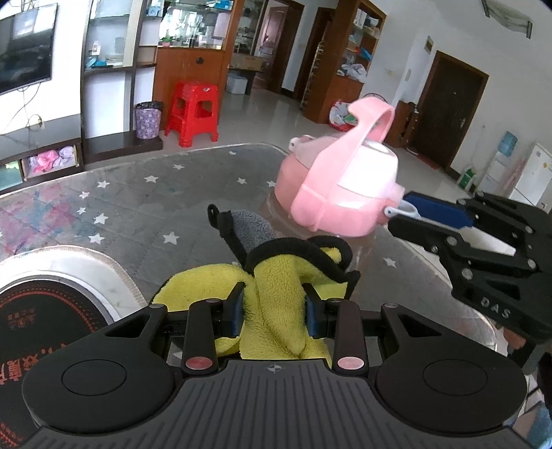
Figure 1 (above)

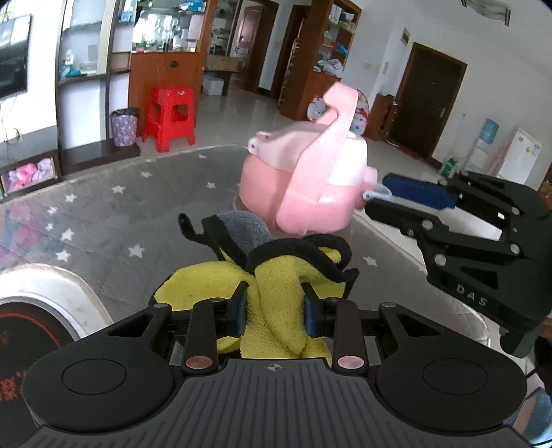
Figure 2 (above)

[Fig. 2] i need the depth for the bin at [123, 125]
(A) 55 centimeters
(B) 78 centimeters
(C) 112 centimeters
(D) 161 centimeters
D
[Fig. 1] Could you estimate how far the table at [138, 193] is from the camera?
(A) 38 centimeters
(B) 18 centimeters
A
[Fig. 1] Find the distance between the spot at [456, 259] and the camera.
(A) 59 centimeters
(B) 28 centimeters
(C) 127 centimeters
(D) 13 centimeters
D
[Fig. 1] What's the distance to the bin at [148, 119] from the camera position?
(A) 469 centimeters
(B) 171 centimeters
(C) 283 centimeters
B
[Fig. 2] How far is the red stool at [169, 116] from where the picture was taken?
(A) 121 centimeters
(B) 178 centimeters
B
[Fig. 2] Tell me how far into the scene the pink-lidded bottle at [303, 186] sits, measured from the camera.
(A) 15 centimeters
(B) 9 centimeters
A
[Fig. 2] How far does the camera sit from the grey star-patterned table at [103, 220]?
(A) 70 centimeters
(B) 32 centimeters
B
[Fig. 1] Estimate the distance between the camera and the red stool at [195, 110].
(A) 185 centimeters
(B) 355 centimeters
A
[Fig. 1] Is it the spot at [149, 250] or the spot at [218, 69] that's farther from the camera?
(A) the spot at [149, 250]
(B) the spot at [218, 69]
B
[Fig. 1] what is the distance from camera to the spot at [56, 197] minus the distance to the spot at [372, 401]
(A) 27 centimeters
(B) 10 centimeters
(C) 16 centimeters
A
